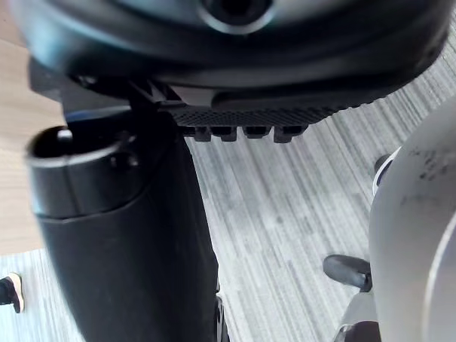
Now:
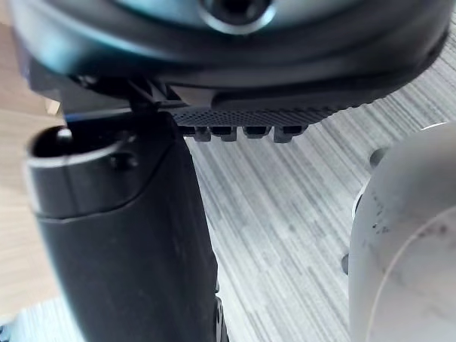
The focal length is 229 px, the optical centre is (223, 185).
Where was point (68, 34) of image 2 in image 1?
moved
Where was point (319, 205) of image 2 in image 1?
[313, 201]
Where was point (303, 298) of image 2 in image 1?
[277, 290]
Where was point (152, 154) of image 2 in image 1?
on the gripper
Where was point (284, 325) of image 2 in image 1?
[253, 313]
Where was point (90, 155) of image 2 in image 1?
on the gripper
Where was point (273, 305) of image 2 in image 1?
[246, 292]
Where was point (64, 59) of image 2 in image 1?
moved
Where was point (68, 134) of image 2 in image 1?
on the gripper
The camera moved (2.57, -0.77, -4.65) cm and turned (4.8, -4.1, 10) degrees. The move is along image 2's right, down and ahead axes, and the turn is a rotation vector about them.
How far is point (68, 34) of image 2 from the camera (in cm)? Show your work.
In image 1: it moved, so can't triangulate
Depth by eye ≈ 5.2 cm
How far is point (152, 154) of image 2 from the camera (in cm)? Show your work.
In image 1: it moves with the camera, so can't triangulate
Depth by eye ≈ 5.3 cm
